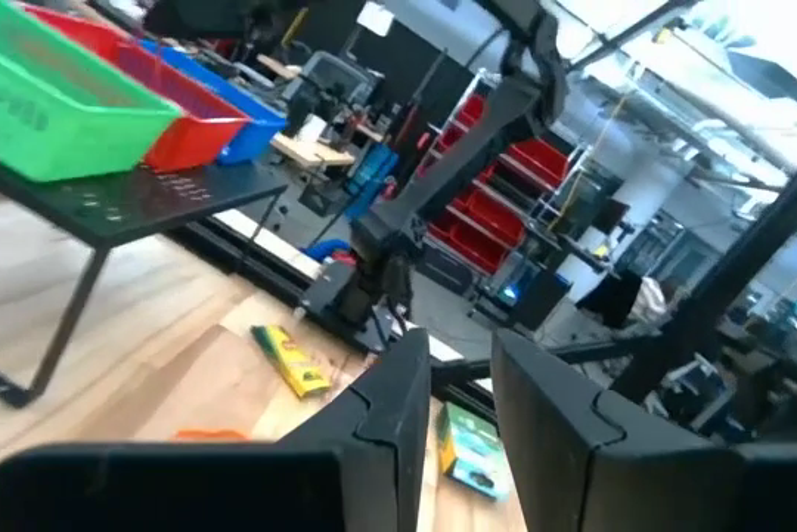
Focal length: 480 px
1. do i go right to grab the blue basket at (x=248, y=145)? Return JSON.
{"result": false}
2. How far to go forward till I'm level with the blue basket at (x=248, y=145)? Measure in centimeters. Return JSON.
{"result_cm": 40.5}
